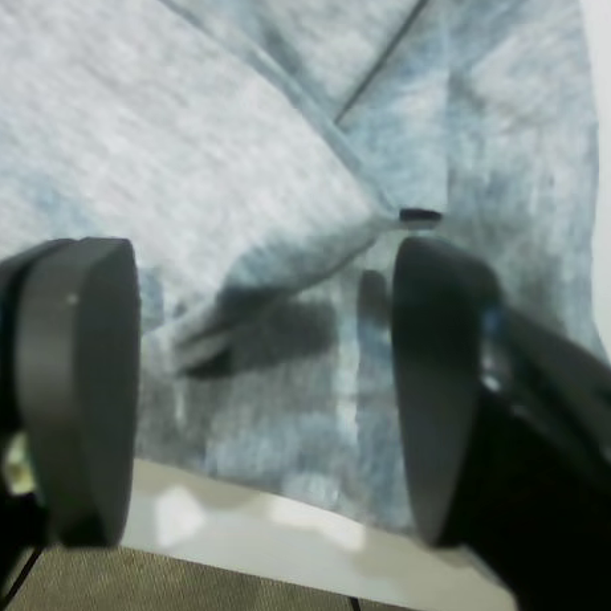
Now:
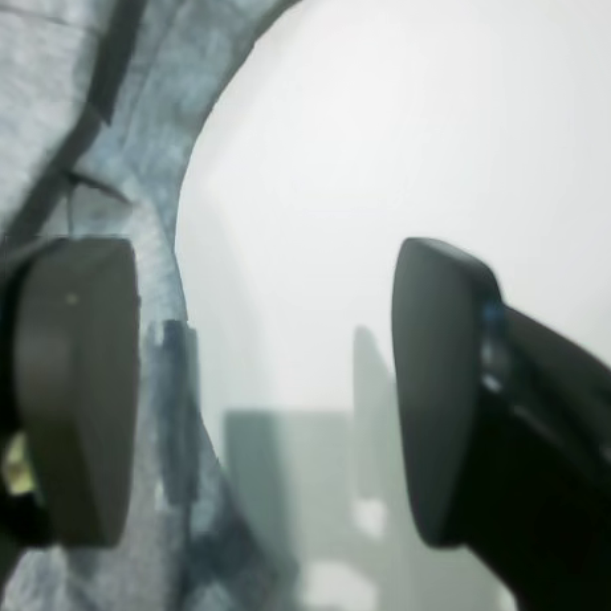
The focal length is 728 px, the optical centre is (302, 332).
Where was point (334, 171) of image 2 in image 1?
out of view
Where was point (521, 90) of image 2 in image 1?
out of view
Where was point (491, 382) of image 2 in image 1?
on the gripper
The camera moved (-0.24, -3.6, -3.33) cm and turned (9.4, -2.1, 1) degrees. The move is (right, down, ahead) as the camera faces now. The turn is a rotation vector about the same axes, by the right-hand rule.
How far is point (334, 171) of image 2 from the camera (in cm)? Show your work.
Match in image 1: out of view, so can't triangulate
Depth by eye ≈ 19.3 cm
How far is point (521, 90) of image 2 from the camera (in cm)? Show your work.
Match in image 1: out of view, so can't triangulate
Depth by eye ≈ 18.9 cm
